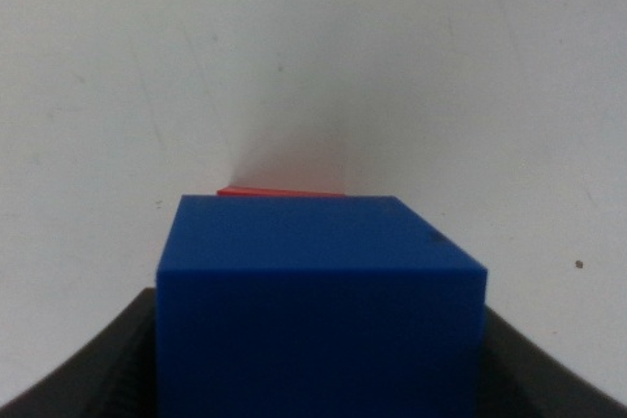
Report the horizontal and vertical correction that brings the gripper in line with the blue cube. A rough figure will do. Right by 0.00 m, then up by 0.02 m.
